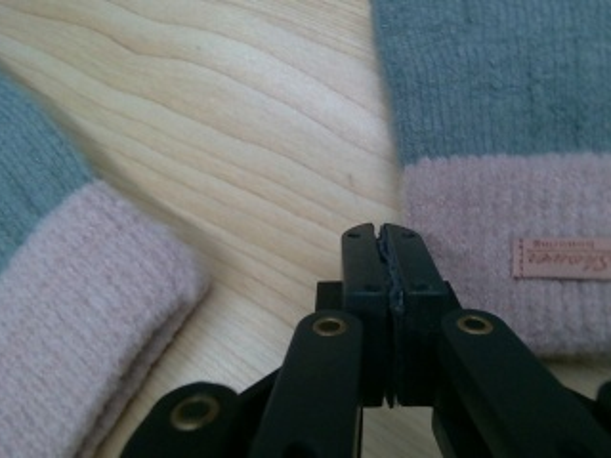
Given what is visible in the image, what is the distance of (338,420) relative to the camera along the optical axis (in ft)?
0.163

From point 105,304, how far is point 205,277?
28 mm

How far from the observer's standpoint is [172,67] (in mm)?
153

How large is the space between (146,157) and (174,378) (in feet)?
0.242

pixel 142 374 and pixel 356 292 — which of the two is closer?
pixel 356 292

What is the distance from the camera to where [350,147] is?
0.133 meters

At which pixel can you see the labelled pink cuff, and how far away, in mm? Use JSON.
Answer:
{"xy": [571, 258], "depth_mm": 106}

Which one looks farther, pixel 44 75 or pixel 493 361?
pixel 44 75

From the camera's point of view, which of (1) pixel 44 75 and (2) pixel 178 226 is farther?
(1) pixel 44 75

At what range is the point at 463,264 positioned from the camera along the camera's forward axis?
93 mm

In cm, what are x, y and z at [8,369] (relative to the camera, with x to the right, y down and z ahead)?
(-8.3, 4.0, 12.4)

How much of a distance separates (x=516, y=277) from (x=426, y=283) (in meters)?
0.029

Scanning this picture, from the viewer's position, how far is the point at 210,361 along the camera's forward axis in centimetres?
12.7

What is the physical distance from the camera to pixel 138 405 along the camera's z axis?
12.8 centimetres

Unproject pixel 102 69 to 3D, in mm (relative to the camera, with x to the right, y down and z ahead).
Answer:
(-74, -59, 159)

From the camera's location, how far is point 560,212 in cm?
11.0

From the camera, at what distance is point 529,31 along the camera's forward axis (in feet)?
0.409

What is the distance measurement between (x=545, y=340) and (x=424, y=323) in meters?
0.034
